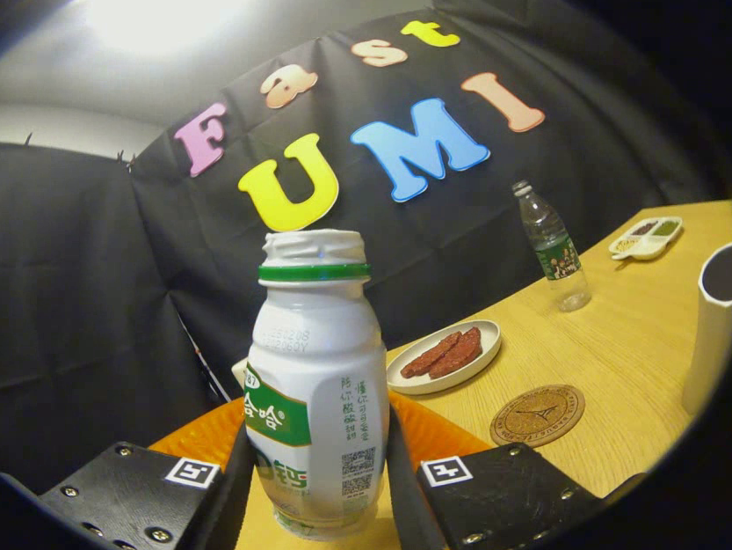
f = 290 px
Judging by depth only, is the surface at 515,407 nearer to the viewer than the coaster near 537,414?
No.
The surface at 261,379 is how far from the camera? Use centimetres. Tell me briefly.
The camera sees the surface at 261,379 at a depth of 8.6 cm.
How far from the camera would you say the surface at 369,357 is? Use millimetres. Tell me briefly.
In camera coordinates, the surface at 369,357 has a depth of 94 mm.
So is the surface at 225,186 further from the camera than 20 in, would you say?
Yes.
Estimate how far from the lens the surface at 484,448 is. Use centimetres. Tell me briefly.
The z-distance from the camera to the surface at 484,448 is 7.9 cm.
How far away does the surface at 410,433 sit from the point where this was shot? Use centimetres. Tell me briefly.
The distance from the camera to the surface at 410,433 is 9.5 cm.
